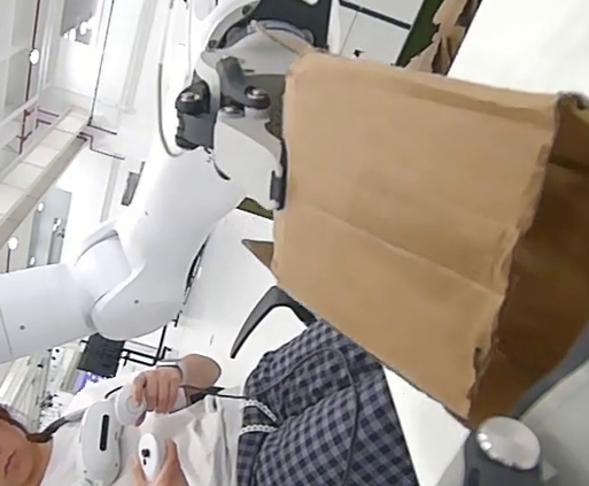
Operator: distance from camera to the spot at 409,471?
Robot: 0.647 metres
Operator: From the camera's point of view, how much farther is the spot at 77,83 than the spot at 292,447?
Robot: 5.731 metres
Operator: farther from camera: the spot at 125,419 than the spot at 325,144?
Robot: yes
